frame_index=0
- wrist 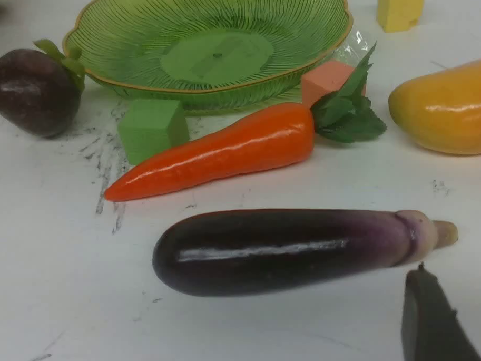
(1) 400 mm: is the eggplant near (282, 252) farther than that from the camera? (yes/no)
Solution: No
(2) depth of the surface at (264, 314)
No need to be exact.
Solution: 249 mm
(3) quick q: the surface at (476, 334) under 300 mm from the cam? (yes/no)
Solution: Yes
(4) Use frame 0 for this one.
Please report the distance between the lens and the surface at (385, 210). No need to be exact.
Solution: 293 mm
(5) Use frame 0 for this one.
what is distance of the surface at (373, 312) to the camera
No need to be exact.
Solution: 241 mm
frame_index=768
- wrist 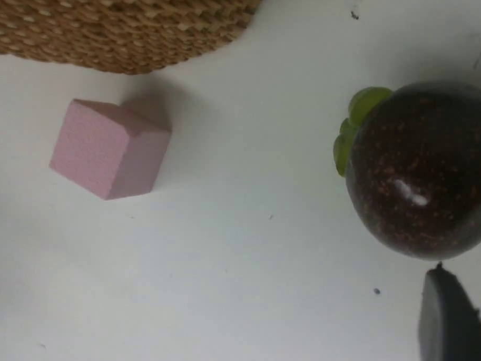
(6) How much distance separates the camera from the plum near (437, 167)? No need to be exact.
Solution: 142 mm
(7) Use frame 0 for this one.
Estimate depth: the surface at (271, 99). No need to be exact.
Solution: 387 mm
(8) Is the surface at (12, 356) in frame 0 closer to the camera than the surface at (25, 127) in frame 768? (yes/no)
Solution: Yes
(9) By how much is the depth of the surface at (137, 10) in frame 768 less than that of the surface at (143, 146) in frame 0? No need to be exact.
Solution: 167 mm
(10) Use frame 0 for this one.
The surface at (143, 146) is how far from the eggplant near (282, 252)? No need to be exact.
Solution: 145 mm
